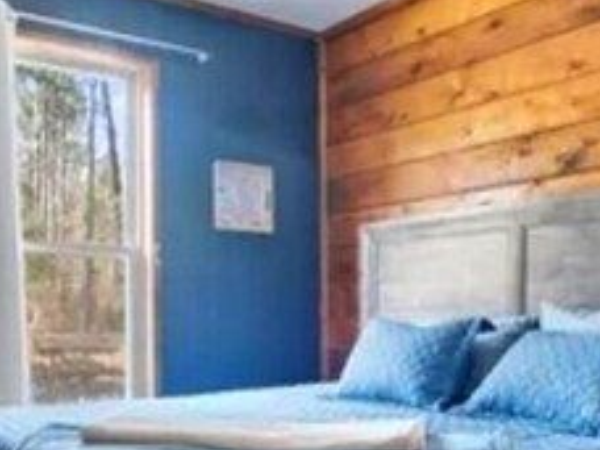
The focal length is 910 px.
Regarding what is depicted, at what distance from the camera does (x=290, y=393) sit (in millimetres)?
3625

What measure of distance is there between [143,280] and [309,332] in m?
1.02

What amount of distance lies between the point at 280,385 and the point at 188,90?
5.23ft

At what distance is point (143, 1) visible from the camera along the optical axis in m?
4.42

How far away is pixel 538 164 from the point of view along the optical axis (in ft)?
12.3

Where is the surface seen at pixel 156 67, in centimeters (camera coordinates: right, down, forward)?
(-69, -75, 446)

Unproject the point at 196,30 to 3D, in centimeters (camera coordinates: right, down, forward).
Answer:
(-52, -96, 461)

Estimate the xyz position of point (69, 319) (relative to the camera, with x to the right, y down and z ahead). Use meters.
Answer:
(-1.06, 0.44, 4.19)

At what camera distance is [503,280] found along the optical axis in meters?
3.78

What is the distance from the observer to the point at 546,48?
12.2 feet

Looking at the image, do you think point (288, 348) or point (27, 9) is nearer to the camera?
point (27, 9)

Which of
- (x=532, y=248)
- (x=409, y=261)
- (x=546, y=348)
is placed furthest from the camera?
(x=409, y=261)

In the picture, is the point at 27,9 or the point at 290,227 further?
the point at 290,227

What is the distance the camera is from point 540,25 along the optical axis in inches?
148

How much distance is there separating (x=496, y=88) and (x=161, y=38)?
1637mm

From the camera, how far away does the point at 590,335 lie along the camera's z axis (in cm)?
281

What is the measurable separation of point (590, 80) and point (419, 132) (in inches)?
40.0

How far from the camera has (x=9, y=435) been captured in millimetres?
2526

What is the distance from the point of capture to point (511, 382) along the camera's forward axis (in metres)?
2.87

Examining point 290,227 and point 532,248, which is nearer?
point 532,248

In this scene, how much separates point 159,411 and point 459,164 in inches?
74.5

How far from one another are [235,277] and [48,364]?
3.41ft

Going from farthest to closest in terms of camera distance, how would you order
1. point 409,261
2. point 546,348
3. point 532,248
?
point 409,261 > point 532,248 > point 546,348
